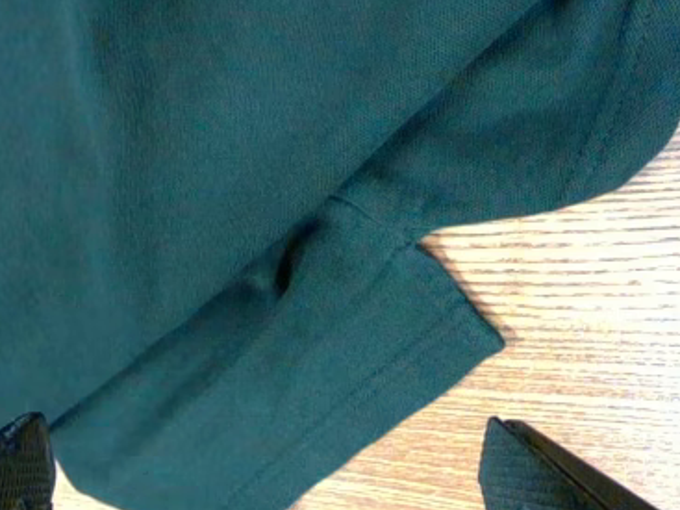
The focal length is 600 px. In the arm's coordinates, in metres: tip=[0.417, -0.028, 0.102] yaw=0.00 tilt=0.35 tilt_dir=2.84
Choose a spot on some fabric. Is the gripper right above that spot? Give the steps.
Fabric: at (99, 123)
Spot straight below the gripper: (397, 230)
Error right in the picture ≈ -0.113 m
Error up in the picture ≈ 0.027 m
Picture right, in the arm's axes = (cos(yaw), sin(yaw)) = (cos(0.00), sin(0.00)) = (1.000, 0.000)
Picture up, in the arm's axes = (-sin(yaw), cos(yaw)) = (0.000, 1.000)
Move = error right · picture right + error up · picture up = -0.113 · (1.000, 0.000) + 0.027 · (0.000, 1.000) = (-0.113, 0.027) m
New position = tip + move = (0.417, -0.028) + (-0.113, 0.027) = (0.304, -0.001) m
Length of the move = √((-0.113)² + 0.027²) = 0.116 m
Lined up (within 0.02 m)? 0.116 ≥ 0.02, so no
